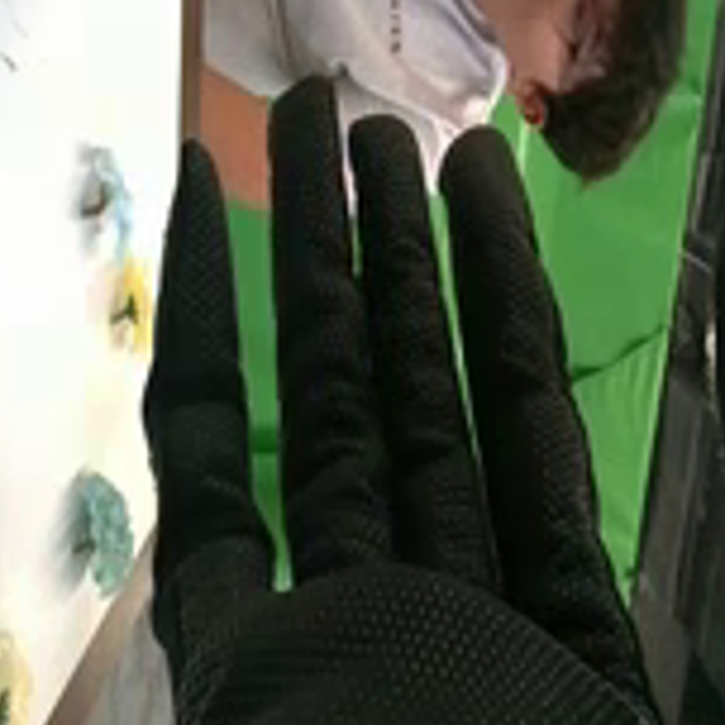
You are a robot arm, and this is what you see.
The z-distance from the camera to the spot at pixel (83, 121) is 0.31 m.
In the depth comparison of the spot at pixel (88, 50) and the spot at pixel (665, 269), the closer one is the spot at pixel (88, 50).
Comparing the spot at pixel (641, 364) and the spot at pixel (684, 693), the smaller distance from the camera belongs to the spot at pixel (641, 364).
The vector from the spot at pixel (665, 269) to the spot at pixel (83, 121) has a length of 1.42 m.
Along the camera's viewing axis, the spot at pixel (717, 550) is 2.19 m out.
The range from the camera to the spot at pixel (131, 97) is 0.36 m.
